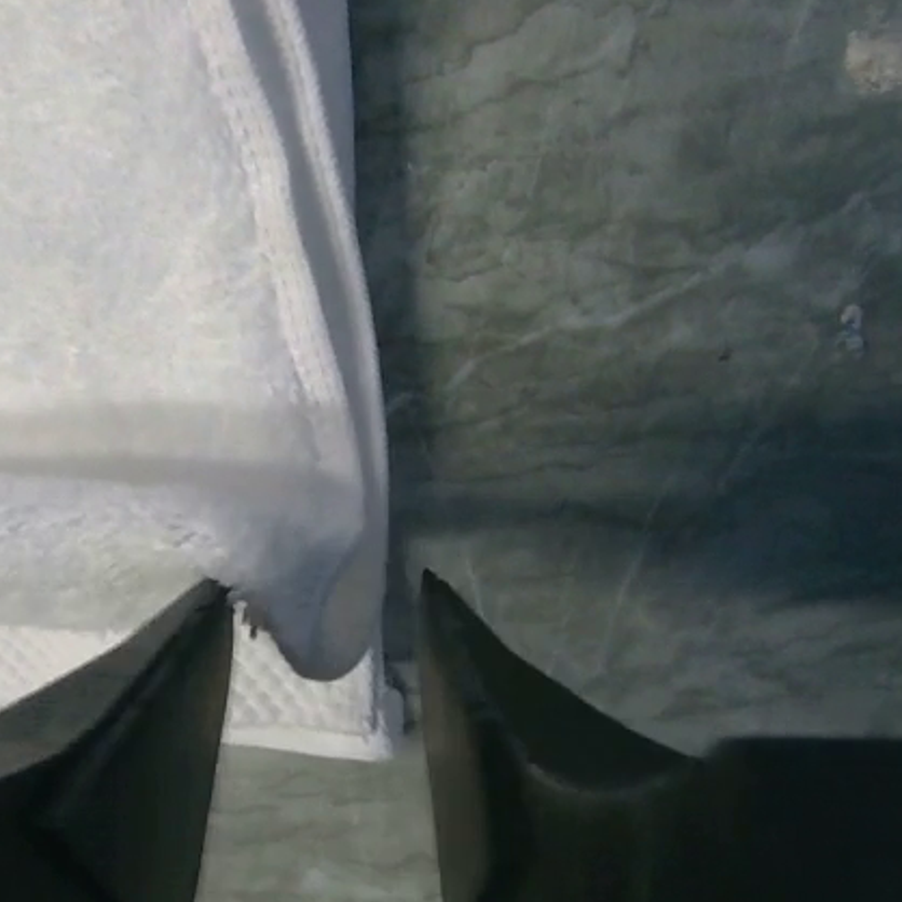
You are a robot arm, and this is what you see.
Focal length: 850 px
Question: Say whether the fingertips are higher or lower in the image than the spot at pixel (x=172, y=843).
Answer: higher

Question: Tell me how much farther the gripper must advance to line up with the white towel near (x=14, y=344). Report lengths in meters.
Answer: 0.064

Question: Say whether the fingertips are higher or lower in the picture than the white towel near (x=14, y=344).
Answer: lower

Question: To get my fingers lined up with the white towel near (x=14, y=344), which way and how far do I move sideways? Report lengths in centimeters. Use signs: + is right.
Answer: -7.1

